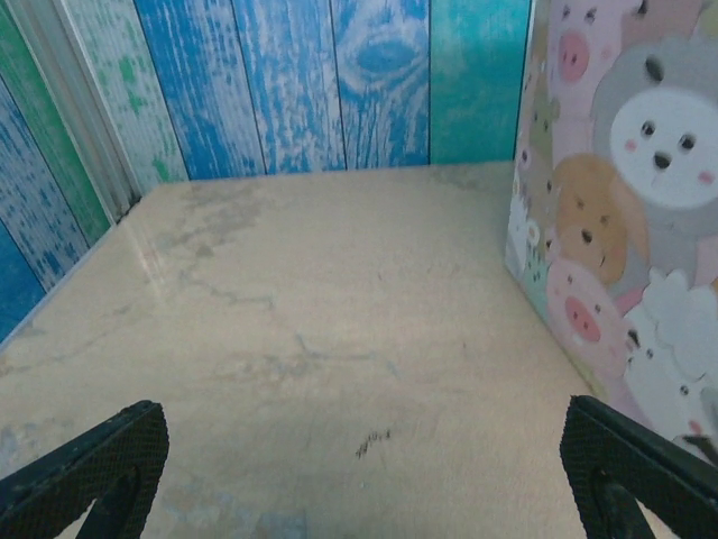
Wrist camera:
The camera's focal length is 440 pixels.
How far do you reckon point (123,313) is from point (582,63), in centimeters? 32.3 cm
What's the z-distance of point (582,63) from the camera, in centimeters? 18.0 cm
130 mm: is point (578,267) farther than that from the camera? yes
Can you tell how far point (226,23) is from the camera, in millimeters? 430 mm
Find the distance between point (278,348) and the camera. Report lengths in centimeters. 27.8 cm
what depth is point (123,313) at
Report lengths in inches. 12.6 in
